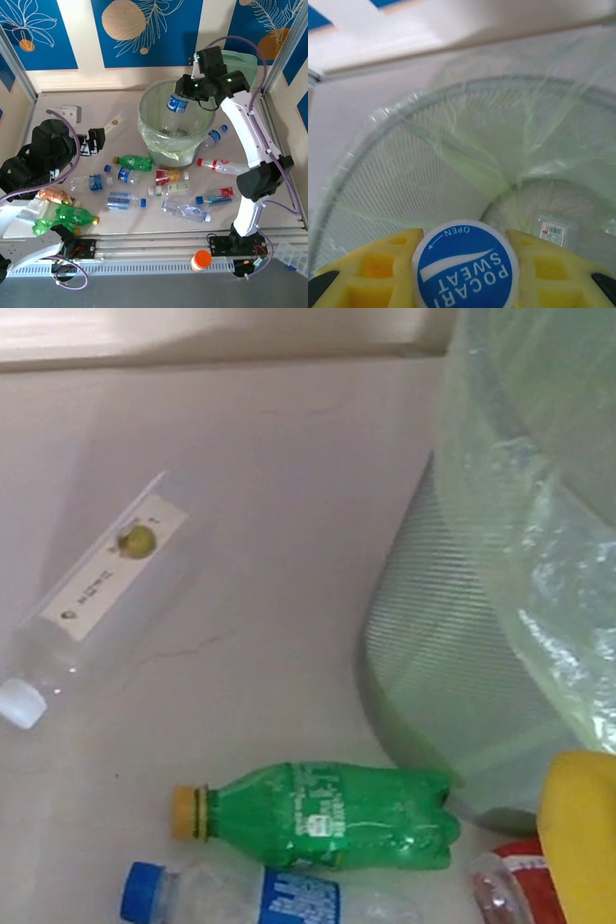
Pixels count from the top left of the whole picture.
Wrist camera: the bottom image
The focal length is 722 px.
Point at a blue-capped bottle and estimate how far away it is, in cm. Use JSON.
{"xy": [269, 919], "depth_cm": 35.9}
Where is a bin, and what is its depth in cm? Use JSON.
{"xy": [580, 563], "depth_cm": 24.2}
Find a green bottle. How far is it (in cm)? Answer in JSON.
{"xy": [315, 809], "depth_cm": 39.2}
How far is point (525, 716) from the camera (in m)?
0.345
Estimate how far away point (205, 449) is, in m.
0.629
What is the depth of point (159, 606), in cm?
52.7
